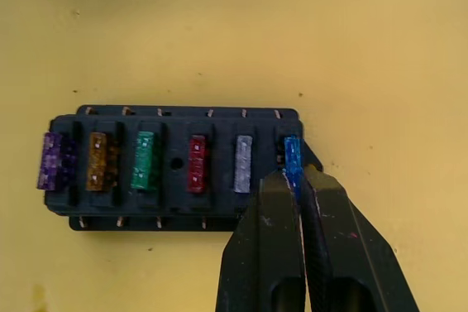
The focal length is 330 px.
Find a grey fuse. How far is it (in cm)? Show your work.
Pixel: (243, 152)
Edge pixels: (242, 192), (244, 136)
Size in the image = sqrt((244 - 242)^2 + (192 - 136)^2) = 56 px
Actual size ≈ 2.0 cm
Distance = focal length * actual size / size in the image = 330 * 2.0 / 56 = 11.8 cm
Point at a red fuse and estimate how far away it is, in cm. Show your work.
Pixel: (197, 173)
Edge pixels: (196, 193), (199, 136)
Size in the image = sqrt((199 - 196)^2 + (193 - 136)^2) = 57 px
Actual size ≈ 2.1 cm
Distance = focal length * actual size / size in the image = 330 * 2.1 / 57 = 12.2 cm
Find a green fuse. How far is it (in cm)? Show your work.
Pixel: (145, 172)
Edge pixels: (144, 190), (151, 132)
Size in the image = sqrt((151 - 144)^2 + (190 - 132)^2) = 58 px
Actual size ≈ 2.0 cm
Distance = focal length * actual size / size in the image = 330 * 2.0 / 58 = 11.4 cm
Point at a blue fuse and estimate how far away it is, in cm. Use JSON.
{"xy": [293, 146], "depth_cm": 11.5}
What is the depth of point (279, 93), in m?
0.147
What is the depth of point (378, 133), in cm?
14.5
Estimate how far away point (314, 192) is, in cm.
8.0
